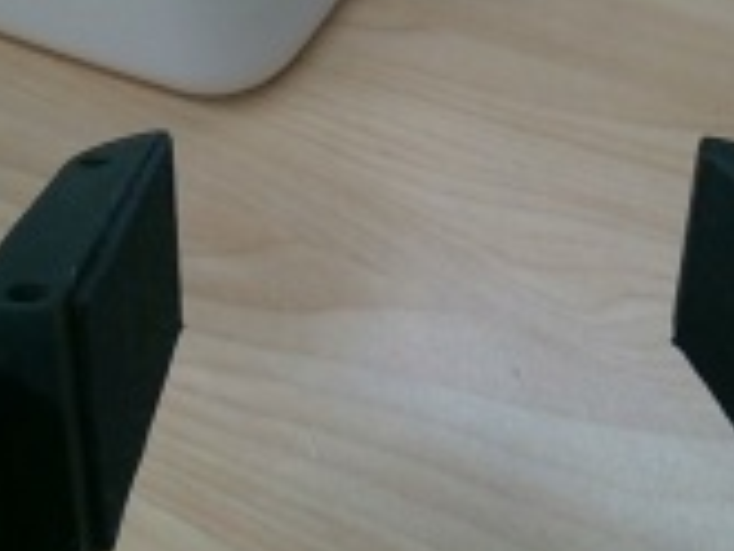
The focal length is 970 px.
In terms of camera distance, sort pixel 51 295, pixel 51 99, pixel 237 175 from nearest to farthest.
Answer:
pixel 51 295 < pixel 237 175 < pixel 51 99

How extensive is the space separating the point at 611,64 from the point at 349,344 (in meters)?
0.130

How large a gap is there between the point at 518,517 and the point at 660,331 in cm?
6.5

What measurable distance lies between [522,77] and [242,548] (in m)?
0.171

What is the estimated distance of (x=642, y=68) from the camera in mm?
313

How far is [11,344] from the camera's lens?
0.070m

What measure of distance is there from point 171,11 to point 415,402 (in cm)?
13.2

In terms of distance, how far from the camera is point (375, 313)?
0.277 m

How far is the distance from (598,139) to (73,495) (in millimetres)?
251

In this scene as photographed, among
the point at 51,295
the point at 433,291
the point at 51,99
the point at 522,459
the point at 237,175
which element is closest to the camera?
the point at 51,295

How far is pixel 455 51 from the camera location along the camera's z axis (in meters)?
0.325

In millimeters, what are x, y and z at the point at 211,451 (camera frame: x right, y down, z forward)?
(-41, 46, 261)

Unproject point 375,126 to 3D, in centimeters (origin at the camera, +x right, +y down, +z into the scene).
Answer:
(0.3, -4.9, 31.2)

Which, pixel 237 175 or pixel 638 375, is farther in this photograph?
pixel 237 175

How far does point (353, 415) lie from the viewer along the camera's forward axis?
0.262 meters

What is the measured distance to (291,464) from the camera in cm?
25.7

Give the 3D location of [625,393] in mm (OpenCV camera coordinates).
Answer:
(67, 30, 257)

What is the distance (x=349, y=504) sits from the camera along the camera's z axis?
250mm

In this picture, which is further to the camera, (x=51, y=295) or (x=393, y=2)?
(x=393, y=2)

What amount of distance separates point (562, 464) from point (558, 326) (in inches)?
1.52

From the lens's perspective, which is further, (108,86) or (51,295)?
(108,86)

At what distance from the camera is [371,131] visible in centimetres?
31.1

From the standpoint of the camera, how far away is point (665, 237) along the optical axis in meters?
0.279
